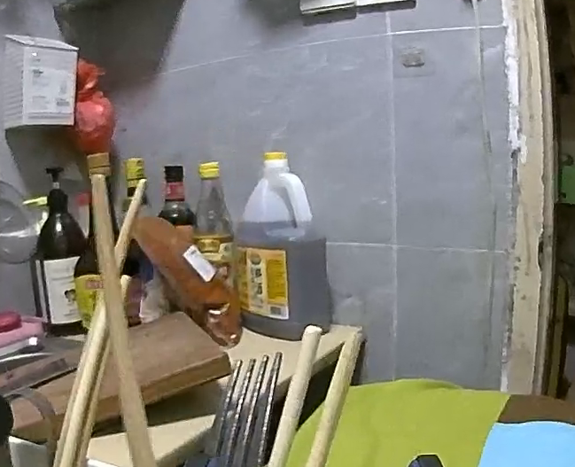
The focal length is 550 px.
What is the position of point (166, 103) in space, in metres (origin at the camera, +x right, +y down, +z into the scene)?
(-0.210, -0.232, 0.921)

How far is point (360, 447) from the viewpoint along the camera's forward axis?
38.7 cm

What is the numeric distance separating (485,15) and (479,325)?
422 mm

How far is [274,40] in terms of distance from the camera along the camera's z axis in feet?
2.65

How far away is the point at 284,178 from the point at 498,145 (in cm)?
28.9

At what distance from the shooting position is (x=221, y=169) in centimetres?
87.5

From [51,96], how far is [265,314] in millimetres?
514

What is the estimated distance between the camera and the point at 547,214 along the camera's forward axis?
26.27 inches

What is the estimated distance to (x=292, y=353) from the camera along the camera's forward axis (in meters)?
0.67

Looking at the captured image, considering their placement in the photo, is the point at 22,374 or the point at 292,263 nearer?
the point at 22,374

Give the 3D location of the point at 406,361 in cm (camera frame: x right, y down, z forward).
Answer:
(17.1, 18.2, 75.3)

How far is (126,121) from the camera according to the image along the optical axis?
968mm

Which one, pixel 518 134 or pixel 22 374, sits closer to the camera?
pixel 22 374

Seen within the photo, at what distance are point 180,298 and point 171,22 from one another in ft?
1.64

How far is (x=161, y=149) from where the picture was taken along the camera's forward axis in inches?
36.70

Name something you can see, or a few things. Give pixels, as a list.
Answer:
- fork [250, 409]

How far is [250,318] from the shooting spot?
76.5cm

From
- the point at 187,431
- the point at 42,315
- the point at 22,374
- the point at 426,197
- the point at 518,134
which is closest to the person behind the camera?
the point at 187,431
